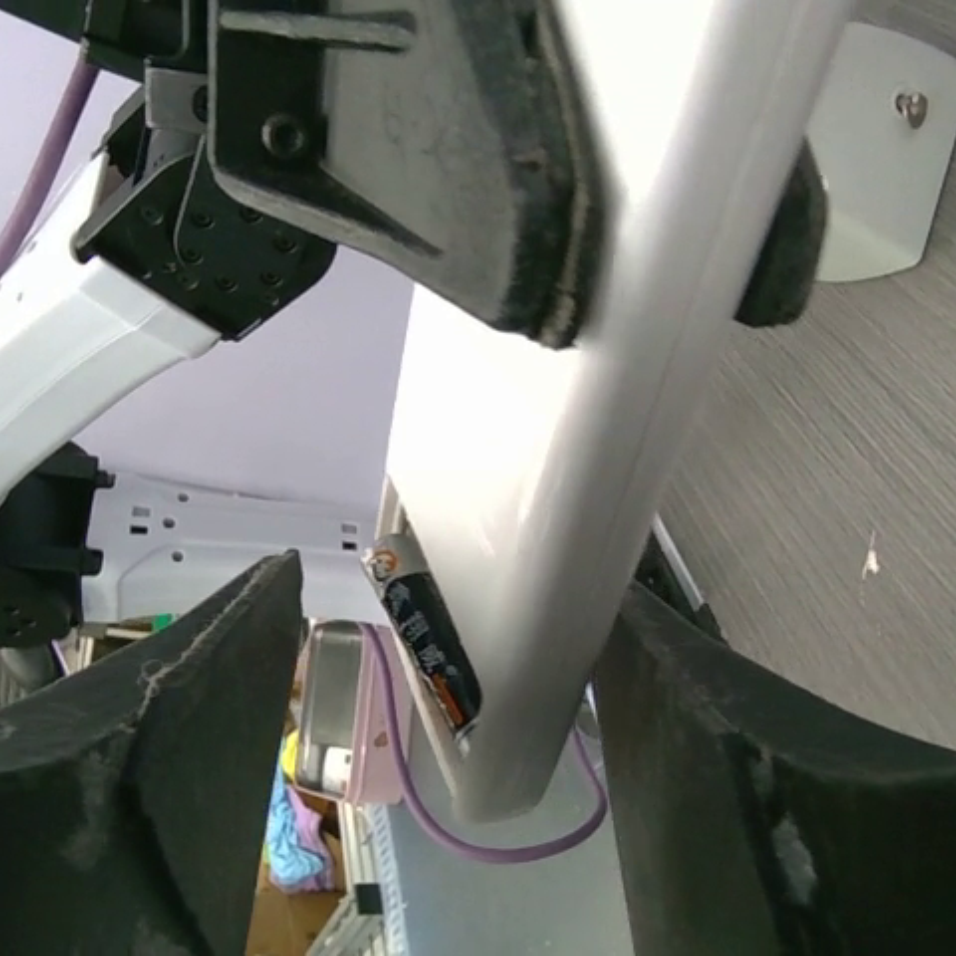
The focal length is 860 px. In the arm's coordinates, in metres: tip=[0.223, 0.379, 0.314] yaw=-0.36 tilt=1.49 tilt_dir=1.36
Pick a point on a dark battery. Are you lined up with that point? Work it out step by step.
Dark battery: at (399, 568)
Where the gripper would land if lowered straight down: (441, 578)
Offset right in the picture ~ 0.000 m
Offset up in the picture ~ 0.000 m
Picture right, in the arm's axes = (cos(yaw), sin(yaw)) = (cos(-0.36), sin(-0.36)) = (0.936, -0.352)
Picture up, in the arm's axes = (-sin(yaw), cos(yaw)) = (0.352, 0.936)
Move = offset right * picture right + offset up * picture up = 0.000 * (0.936, -0.352) + 0.000 * (0.352, 0.936) = (0.000, 0.000) m
Target = tip + move = (0.223, 0.379) + (0.000, 0.000) = (0.223, 0.379) m
Distance to move = sqrt(0.000**2 + 0.000**2) = 0.000 m
Lined up (within 0.02 m)? 0.000 < 0.02, so yes
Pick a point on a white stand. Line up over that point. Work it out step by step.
White stand: at (891, 100)
Where the gripper would land if lowered straight down: (441, 578)
Offset right in the picture ~ -0.009 m (as if seen from straight overhead; perspective puts the point's pixel right of the landing spot)
Offset up in the picture ~ 0.297 m
Picture right, in the arm's axes = (cos(yaw), sin(yaw)) = (cos(-0.36), sin(-0.36)) = (0.936, -0.352)
Picture up, in the arm's axes = (-sin(yaw), cos(yaw)) = (0.352, 0.936)
Move = offset right * picture right + offset up * picture up = -0.009 * (0.936, -0.352) + 0.297 * (0.352, 0.936) = (0.096, 0.281) m
Target = tip + move = (0.223, 0.379) + (0.096, 0.281) = (0.319, 0.660) m
Distance to move = sqrt(0.096**2 + 0.281**2) = 0.297 m
Lined up to begin with (within 0.02 m)? 0.297 >= 0.02, so no
